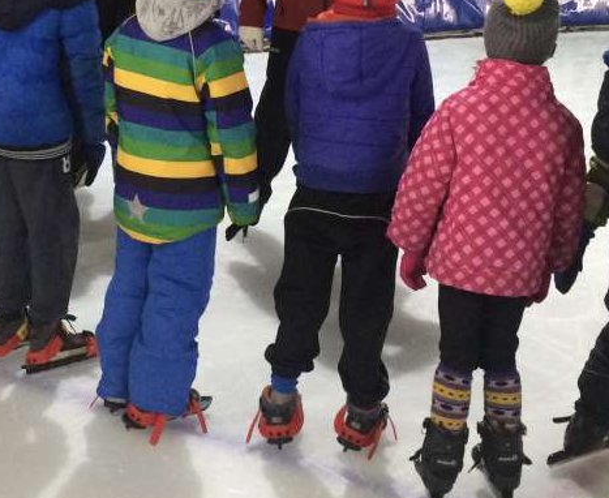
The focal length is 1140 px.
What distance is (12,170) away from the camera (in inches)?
104

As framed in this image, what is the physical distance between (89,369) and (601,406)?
1.23 m

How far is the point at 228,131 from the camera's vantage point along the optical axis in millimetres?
2310

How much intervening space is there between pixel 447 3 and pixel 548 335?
592 centimetres

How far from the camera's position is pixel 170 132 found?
7.66 feet

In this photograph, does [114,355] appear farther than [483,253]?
Yes

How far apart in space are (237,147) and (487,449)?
0.80 meters

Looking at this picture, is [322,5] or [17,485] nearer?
[17,485]

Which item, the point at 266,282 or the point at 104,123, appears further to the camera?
the point at 266,282

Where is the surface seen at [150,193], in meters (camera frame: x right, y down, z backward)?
(-0.32, -0.12, -2.38)

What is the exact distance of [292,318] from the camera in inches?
96.6

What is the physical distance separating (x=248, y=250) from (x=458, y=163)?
5.88 ft

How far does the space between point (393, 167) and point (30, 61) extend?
851mm

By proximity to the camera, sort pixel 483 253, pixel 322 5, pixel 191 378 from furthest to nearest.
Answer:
pixel 322 5, pixel 191 378, pixel 483 253

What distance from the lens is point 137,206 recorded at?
94.4 inches

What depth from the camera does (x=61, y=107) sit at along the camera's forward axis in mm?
2586

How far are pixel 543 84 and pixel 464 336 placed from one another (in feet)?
1.69

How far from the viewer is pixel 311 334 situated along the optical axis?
2464mm

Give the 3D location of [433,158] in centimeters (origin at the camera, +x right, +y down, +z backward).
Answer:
(24, -17, -213)

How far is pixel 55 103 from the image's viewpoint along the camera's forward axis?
2569 mm

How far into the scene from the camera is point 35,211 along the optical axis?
8.75ft

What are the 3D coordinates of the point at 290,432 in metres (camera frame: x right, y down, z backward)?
(-0.03, 0.40, -2.54)

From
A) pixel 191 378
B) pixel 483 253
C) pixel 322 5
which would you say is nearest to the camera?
pixel 483 253
